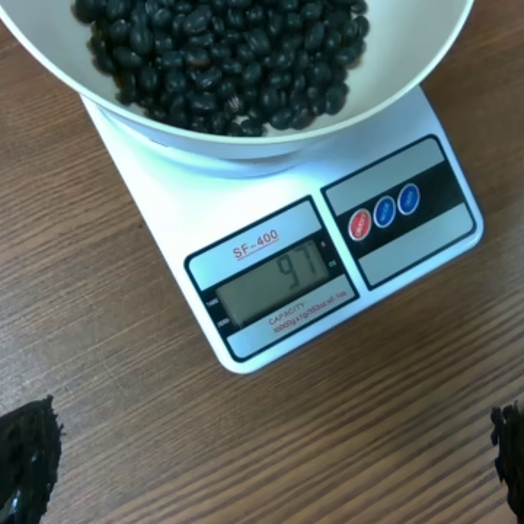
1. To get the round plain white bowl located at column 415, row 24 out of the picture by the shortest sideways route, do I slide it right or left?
right
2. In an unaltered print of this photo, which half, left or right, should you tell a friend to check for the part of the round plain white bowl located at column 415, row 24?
right
